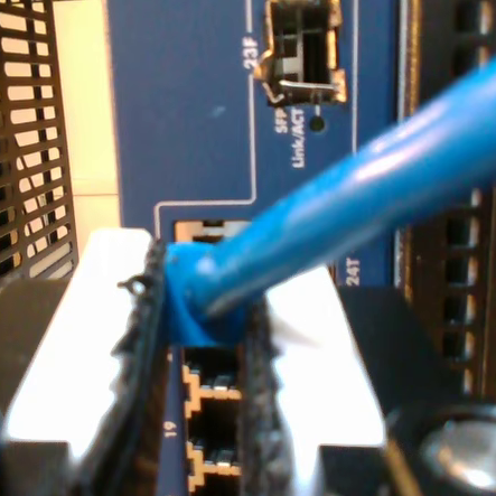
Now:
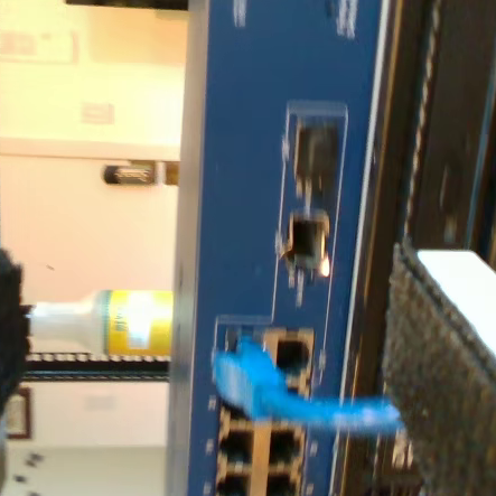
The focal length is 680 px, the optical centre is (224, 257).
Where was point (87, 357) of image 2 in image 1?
hidden
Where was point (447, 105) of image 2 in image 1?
out of view
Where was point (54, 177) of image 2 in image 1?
hidden
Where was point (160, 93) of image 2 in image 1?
hidden
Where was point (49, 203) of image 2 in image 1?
hidden
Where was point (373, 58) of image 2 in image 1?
out of view
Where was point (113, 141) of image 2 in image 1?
hidden
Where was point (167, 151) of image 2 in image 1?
hidden
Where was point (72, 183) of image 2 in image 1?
hidden
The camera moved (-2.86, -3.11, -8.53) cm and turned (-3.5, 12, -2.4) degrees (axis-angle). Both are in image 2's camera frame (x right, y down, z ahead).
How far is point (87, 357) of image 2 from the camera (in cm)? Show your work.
Match in image 1: hidden, so can't triangulate
Depth by eye ≈ 87.7 cm
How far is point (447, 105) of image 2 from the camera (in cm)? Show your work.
Match in image 1: out of view, so can't triangulate
Depth by eye ≈ 16.6 cm
